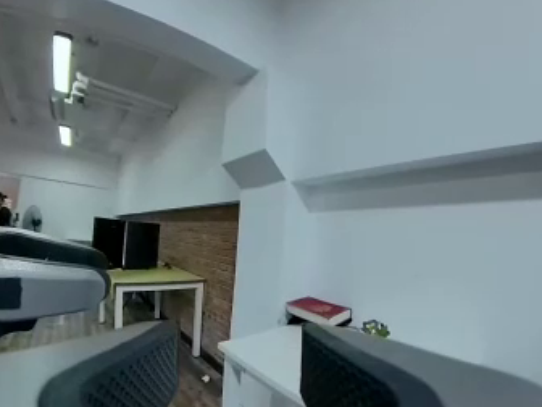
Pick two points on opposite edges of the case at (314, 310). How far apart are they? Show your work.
True size ~ 30.0 cm
Endpoints: (285, 307), (350, 314)
Size in the image = sqrt((350 - 285)**2 + (314 - 307)**2) = 65 px
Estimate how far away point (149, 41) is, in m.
1.036
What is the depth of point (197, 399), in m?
1.433
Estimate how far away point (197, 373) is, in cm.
176.2
